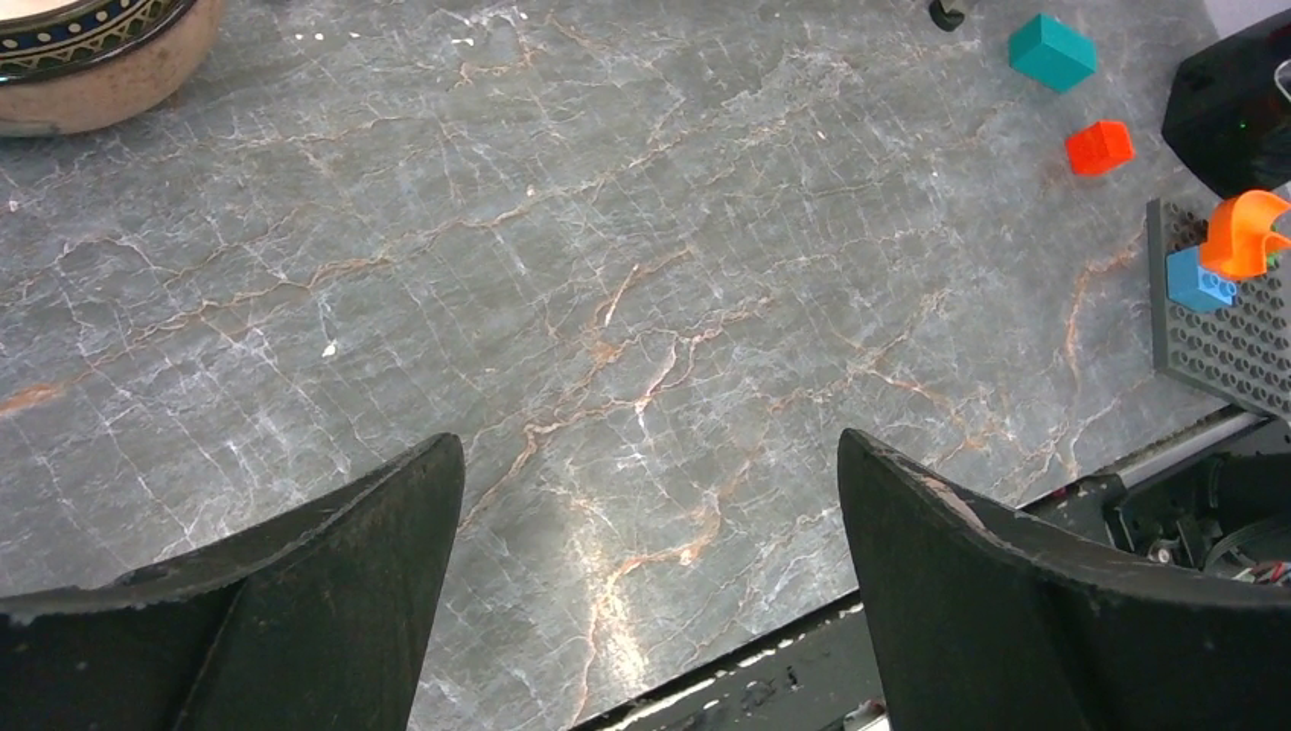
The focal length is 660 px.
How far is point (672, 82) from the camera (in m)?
0.328
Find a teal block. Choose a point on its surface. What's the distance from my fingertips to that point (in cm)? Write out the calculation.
Where the fingertips would meet: at (647, 450), depth ~ 14.9 cm
Teal block: at (1051, 52), depth ~ 42.3 cm
Forward = object depth - fingertip depth = 42.3 - 14.9 = 27.4 cm
Right of the fingertips ~ 25.8 cm
Down from the fingertips ~ -22.3 cm
Distance = sqrt(forward**2 + right**2 + down**2) = sqrt(27.4**2 + 25.8**2 + (-22.3)**2) = 43.7 cm
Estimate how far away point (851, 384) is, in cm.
32.7
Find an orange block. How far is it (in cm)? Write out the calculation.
Location: (1099, 145)
Edges: (1092, 125), (1107, 171)
Apparent size = sqrt((1107 - 1092)**2 + (171 - 125)**2) = 48 px
Physical size ~ 3.2 cm
Depth = focal length * physical size / apparent size = 660 * 3.2 / 48 = 44.0 cm
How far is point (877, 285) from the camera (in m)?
0.349
